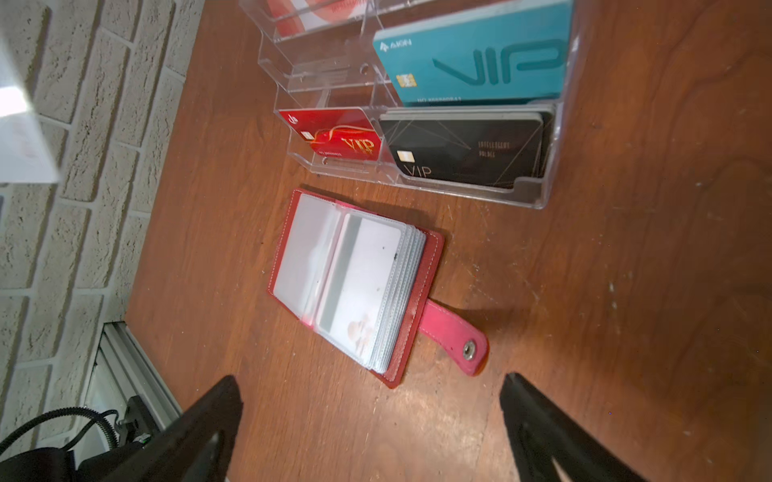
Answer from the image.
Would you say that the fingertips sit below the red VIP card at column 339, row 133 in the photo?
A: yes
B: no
A
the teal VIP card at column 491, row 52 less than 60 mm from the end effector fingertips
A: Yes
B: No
B
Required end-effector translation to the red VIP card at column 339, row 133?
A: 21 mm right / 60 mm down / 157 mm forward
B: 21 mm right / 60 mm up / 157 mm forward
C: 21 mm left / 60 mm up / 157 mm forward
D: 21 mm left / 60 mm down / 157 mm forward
C
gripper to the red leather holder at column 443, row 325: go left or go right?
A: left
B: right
B
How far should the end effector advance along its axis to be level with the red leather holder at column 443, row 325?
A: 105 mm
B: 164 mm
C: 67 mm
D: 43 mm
C
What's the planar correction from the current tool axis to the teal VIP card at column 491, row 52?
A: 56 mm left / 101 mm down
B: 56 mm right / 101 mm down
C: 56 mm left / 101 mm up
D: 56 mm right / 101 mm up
D
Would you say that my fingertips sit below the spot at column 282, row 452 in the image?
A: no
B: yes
A
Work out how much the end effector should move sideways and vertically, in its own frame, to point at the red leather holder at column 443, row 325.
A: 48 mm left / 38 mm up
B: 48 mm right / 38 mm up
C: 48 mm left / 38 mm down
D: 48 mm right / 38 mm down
D
